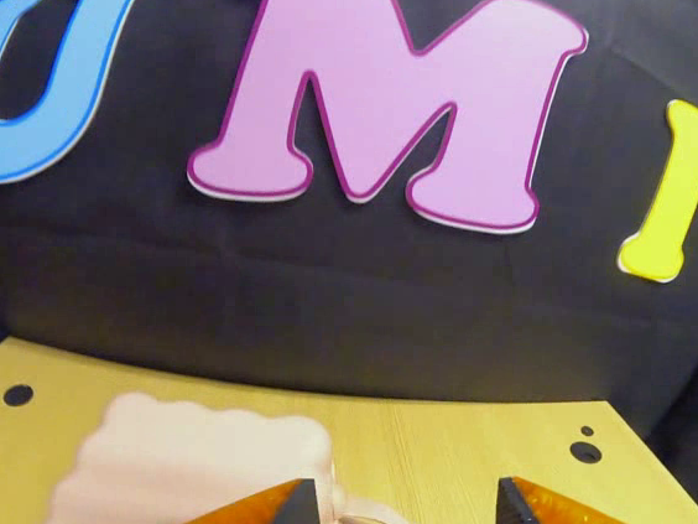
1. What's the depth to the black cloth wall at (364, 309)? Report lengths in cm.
approximately 43.4 cm
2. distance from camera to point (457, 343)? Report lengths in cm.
approximately 46.9 cm
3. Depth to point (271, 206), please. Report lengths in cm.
approximately 36.9 cm
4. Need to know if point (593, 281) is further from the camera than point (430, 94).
yes
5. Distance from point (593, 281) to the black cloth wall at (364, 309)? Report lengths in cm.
approximately 28.7 cm
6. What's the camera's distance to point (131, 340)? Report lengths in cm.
approximately 44.5 cm
